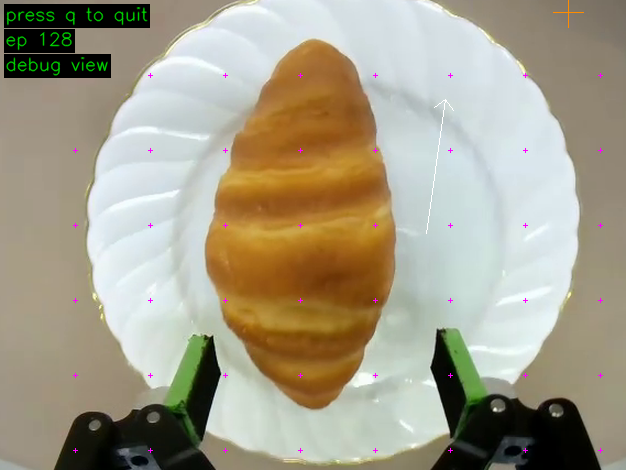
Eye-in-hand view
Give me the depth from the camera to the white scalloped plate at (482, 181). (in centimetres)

~15.4 cm.

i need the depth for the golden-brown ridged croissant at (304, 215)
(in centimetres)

~12.5 cm.

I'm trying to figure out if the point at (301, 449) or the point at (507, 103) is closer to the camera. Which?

The point at (507, 103).

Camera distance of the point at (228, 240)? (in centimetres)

~13.2 cm.

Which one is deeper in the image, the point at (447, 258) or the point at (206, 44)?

The point at (447, 258).

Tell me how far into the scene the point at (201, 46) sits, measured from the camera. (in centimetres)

~13.5 cm.

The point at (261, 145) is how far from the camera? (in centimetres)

~13.2 cm.

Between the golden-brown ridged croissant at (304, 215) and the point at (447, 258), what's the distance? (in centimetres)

~7.4 cm.

